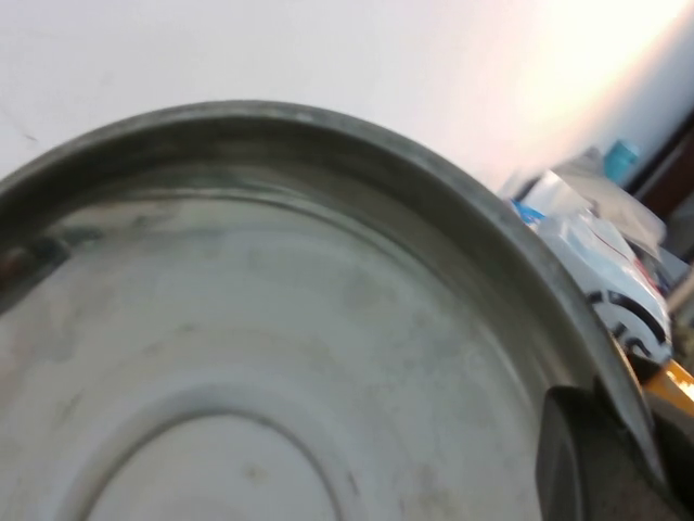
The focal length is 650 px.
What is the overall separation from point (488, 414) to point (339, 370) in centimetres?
3.9

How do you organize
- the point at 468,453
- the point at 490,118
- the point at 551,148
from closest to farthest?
the point at 468,453 → the point at 490,118 → the point at 551,148

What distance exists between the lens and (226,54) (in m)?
0.479

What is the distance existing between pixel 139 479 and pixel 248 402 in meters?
0.035

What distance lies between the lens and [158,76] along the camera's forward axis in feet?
1.473

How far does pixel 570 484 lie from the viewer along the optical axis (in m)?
0.088

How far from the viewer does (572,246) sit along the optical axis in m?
1.039

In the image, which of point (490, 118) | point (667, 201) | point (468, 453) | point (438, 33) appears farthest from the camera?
point (667, 201)

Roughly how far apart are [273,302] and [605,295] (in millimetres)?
947

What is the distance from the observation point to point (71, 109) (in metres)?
0.419

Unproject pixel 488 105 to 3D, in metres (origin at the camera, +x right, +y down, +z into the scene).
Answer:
(0.196, -0.220, 0.884)

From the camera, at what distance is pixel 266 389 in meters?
0.170

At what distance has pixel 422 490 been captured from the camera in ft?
0.510

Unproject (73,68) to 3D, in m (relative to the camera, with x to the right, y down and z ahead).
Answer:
(-0.162, -0.121, 0.398)

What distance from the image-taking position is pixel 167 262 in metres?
0.172

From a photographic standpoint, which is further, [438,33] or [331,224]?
[438,33]

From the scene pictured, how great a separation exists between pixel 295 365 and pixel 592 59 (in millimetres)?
1017

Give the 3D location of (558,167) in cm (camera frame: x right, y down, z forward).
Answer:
(44.1, -20.8, 134.5)

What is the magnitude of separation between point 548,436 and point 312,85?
0.507 m

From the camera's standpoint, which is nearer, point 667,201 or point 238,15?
point 238,15

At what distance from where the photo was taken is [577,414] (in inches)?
3.89

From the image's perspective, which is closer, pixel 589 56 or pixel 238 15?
pixel 238 15

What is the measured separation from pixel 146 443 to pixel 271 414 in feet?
0.112
